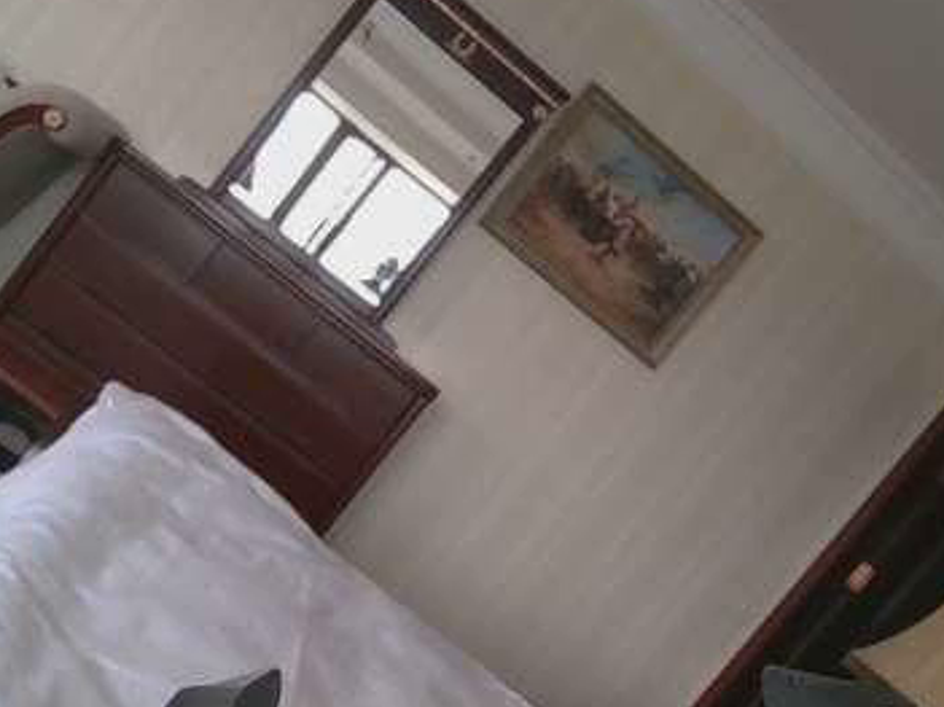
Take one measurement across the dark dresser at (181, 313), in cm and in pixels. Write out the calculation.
Real span ≈ 112.6 cm
Edges: (55, 224), (382, 455)
Span in the image = √((382 - 55)² + (455 - 224)²) = 400 px
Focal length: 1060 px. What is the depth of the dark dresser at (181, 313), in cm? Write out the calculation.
Distance from the camera = focal length × real span / span in the image = 1060 × 112.6 / 400 = 298.4 cm
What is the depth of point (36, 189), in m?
3.177
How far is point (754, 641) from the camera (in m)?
3.868
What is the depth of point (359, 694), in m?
1.179
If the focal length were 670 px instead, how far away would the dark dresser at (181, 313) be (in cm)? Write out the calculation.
Distance from the camera = focal length × real span / span in the image = 670 × 112.6 / 400 = 188.6 cm
